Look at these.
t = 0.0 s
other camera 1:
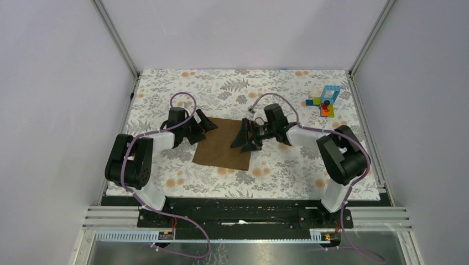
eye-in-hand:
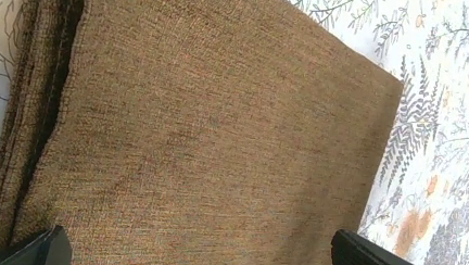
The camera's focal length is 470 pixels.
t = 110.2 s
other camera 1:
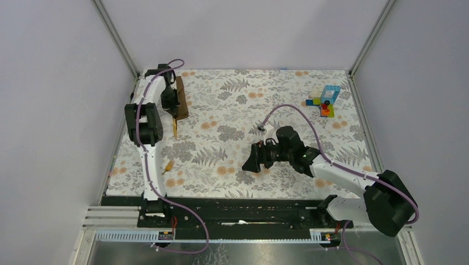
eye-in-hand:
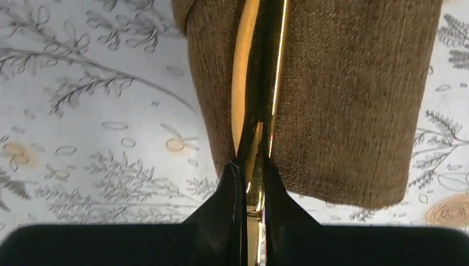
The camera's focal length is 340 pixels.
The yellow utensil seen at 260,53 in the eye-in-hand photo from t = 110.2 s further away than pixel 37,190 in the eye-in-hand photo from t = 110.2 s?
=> No
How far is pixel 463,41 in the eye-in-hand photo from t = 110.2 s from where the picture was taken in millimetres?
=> ~125 mm
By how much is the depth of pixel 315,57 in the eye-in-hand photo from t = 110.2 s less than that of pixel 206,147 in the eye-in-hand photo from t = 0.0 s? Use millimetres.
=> 77 mm
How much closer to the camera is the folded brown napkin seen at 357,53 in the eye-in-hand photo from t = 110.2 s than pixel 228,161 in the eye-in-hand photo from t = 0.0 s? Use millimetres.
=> 93 mm
